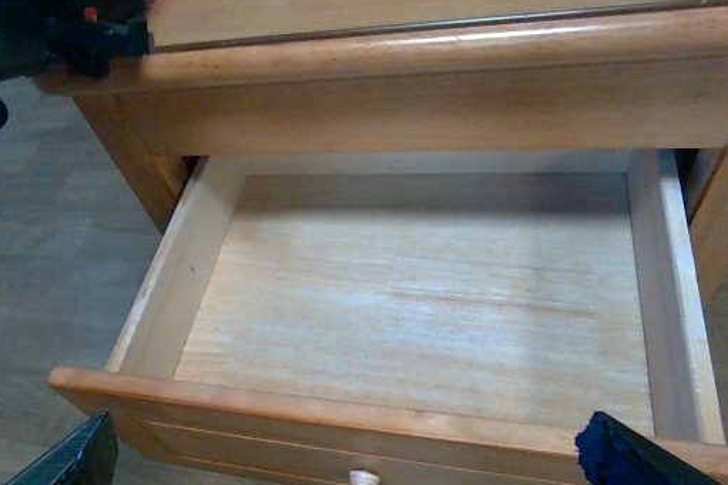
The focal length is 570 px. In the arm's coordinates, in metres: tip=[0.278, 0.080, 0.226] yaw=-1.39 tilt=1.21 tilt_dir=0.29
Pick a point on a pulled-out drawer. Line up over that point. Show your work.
Pulled-out drawer: pixel (261, 412)
Where the gripper would land: below the image
Offset right in the image ≈ -0.069 m
Offset up in the image ≈ 0.093 m
Image right, in the arm's axes = (cos(yaw), sin(yaw)) = (cos(-1.39), sin(-1.39)) = (0.180, -0.984)
Image up, in the arm's axes = (-sin(yaw), cos(yaw)) = (0.984, 0.180)
Move = offset right × image right + offset up × image up = -0.069 × (0.180, -0.984) + 0.093 × (0.984, 0.180) = (0.079, 0.085) m
New position = tip + move = (0.278, 0.080) + (0.079, 0.085) = (0.357, 0.165) m
Distance to move = √(0.079² + 0.085²) = 0.116 m
Lined up before the move (within 0.02 m)? 0.116 ≥ 0.02, so no
